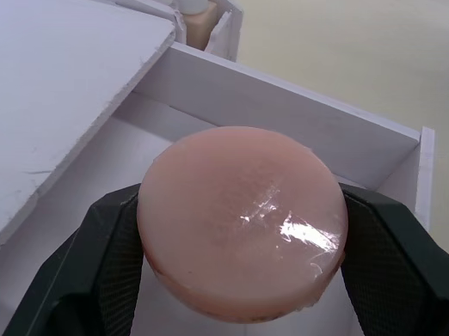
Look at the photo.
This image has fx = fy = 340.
For the pink makeup sponge, is its width over 7 centimetres? (yes/no)
=> No.
The pink makeup sponge — depth?
=> Approximately 8.3 centimetres.
